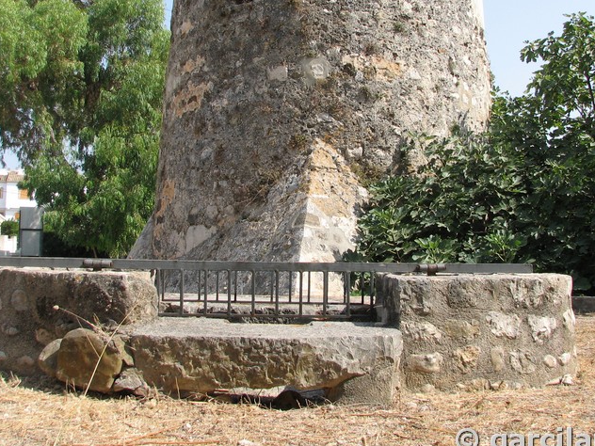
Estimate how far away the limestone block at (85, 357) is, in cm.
330.5
